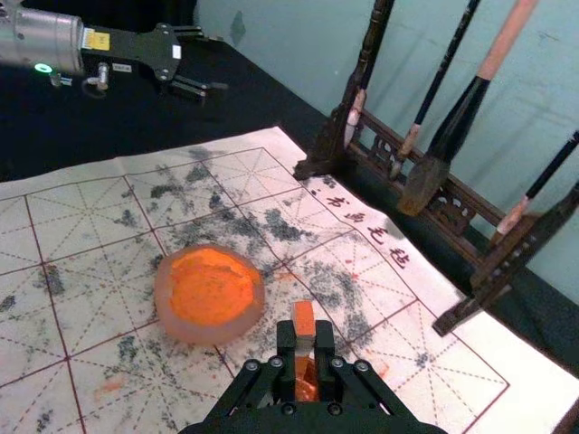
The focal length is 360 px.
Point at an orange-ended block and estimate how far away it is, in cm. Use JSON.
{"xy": [304, 325], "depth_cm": 14.9}
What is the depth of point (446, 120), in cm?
30.3
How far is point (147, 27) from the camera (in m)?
0.897
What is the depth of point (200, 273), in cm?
32.1
